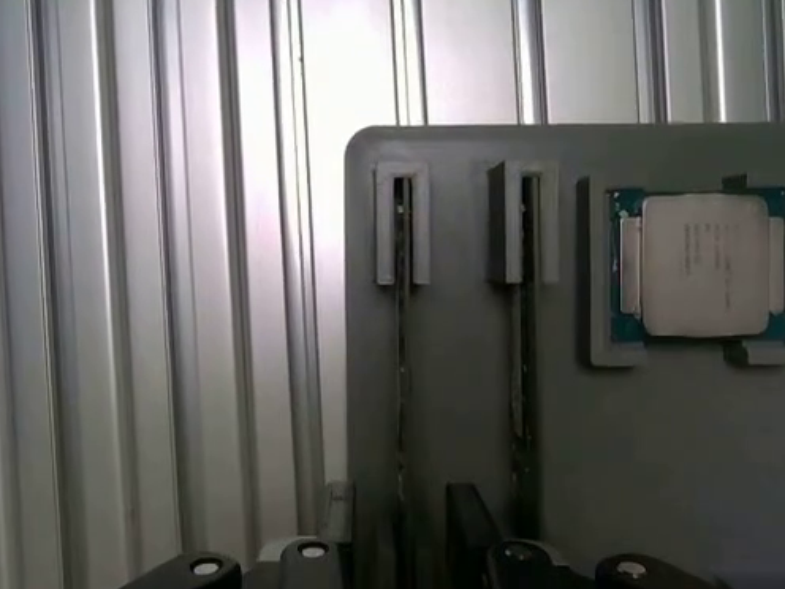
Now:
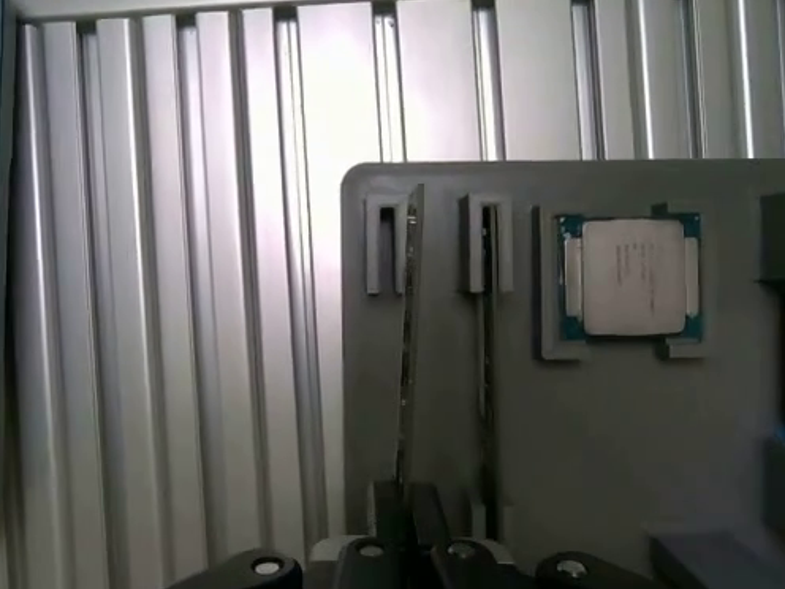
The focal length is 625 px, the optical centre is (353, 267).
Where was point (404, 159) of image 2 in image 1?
[424, 122]
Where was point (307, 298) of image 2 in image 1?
[306, 287]
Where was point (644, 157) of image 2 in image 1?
[716, 120]
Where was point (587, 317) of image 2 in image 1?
[648, 314]
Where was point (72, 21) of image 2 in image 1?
out of view
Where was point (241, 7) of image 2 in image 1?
out of view
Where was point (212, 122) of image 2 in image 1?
[193, 74]
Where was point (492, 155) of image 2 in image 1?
[531, 118]
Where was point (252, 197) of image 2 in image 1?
[240, 164]
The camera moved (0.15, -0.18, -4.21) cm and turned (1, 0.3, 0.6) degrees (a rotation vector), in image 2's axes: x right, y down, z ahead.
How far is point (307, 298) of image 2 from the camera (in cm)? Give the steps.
Match in image 1: (306, 287)
Lens distortion: small
Corrected for the turn = (306, 287) rotated by (-1, -0.3, -0.6) degrees = (303, 298)
Shift in x = 303 - 307 = -4 px, too small to triangulate
Depth by eye ≈ 25.0 cm
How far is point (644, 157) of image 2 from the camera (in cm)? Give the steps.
Match in image 1: (716, 120)
Lens distortion: small
Corrected for the turn = (716, 120) rotated by (-1, -0.3, -0.6) degrees = (709, 128)
Shift in x = 709 - 644 = 65 px
Pixels from centre = 709 - 353 = 356 px
Depth = (focal length * move right - pixels from centre * move ahead) / shift = (625 * 0.15 - 356 * (-4.21)) / 65 = (93.75 - (-1498.76)) / 65 = 1592.51 / 65 = 24.5 cm
